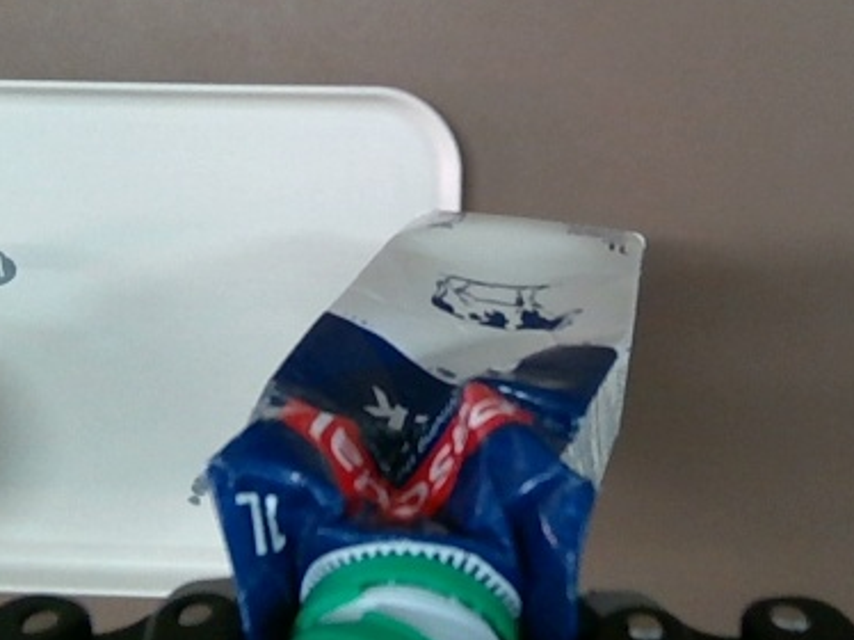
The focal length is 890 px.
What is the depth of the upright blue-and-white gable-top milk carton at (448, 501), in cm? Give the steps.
Actual size ≈ 4.8 cm
Opposite edges: (206, 467), (590, 522)
Size in pixels = sqrt((590 - 206)^2 + (522 - 467)^2) = 388 px
Distance from the camera = focal length * actual size / size in pixels = 890 * 4.8 / 388 = 11.0 cm
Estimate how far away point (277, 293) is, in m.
0.372
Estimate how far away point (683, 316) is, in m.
0.375
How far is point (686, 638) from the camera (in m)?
0.109
